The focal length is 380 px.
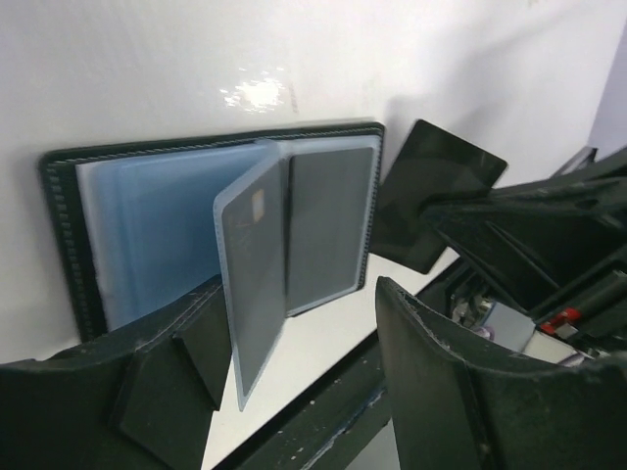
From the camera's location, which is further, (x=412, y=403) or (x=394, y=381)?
(x=394, y=381)

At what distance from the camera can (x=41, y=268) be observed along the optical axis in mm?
124

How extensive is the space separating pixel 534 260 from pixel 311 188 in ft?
0.414

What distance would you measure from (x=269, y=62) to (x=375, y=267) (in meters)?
0.159

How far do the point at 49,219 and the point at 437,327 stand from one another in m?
0.121

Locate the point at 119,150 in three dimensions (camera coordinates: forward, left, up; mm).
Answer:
(125, 65, 29)

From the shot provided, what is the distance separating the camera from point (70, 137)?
0.381 feet

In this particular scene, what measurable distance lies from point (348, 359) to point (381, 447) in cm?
17.5

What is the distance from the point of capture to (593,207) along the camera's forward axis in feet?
0.580

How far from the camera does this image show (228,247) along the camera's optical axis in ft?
0.421

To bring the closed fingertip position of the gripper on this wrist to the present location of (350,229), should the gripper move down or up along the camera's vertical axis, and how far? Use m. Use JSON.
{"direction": "up", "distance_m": 0.021}

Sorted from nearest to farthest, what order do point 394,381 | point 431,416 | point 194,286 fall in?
point 431,416, point 394,381, point 194,286

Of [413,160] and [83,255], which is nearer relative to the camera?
[83,255]

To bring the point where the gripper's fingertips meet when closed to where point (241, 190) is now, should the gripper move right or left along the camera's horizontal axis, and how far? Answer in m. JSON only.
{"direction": "left", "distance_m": 0.022}

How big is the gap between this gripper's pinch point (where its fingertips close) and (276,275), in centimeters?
3.7

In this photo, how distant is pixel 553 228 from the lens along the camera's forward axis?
0.633 ft

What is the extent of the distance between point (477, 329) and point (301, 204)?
1.300 feet

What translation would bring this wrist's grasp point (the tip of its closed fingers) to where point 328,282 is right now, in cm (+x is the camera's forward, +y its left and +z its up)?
(7.3, -1.1, -0.9)

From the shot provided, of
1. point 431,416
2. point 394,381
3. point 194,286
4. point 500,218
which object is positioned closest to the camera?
point 431,416

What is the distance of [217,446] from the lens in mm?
223

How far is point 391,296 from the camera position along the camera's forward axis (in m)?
0.115

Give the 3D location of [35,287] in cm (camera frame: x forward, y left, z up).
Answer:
(12.5, 9.3, -1.6)

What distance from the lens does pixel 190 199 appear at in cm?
14.4

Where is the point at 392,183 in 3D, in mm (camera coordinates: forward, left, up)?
(225, -44, 32)

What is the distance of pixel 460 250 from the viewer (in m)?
0.219

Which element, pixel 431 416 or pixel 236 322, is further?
pixel 236 322

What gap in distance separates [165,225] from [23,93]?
2.23 inches
